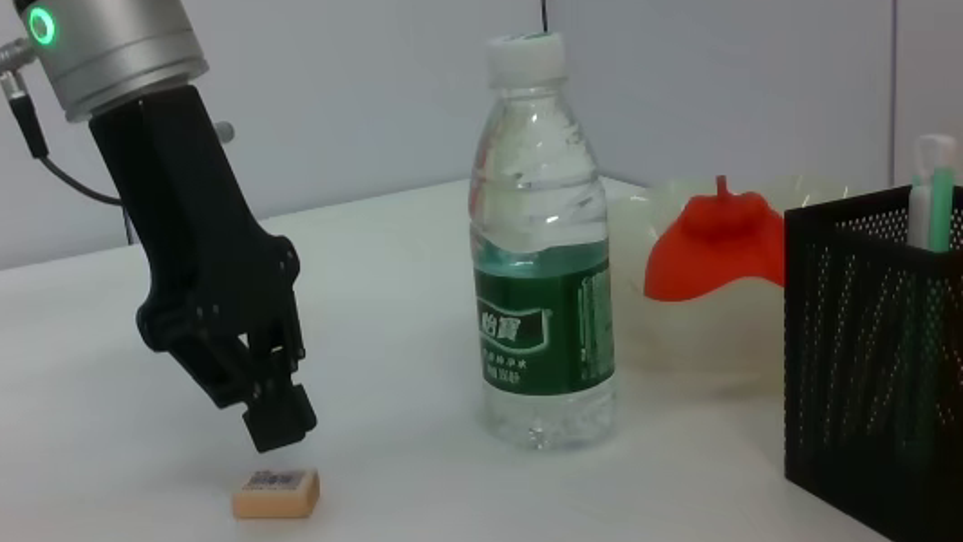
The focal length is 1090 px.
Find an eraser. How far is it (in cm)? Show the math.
Location: (279, 494)
Edge pixels: (233, 494), (318, 494)
Span in the image = 318 − 233 = 85 px
True span ≈ 3.4 cm
Distance from the camera = focal length × true span / span in the image = 1090 × 3.4 / 85 = 43.6 cm
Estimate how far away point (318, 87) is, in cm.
95.1
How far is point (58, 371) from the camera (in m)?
0.641
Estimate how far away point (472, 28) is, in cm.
99.2
